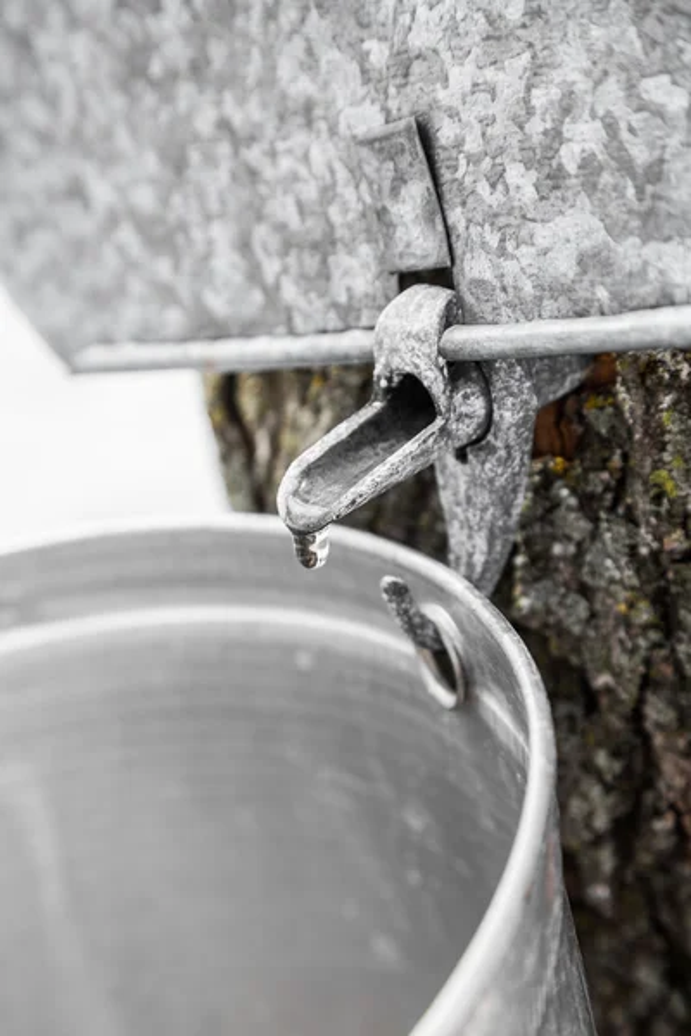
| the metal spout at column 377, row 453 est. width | 19 millimetres |
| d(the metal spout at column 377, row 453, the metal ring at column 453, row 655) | 53 millimetres |
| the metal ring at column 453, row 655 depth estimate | 303 millimetres |
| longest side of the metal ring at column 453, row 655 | 27 millimetres |
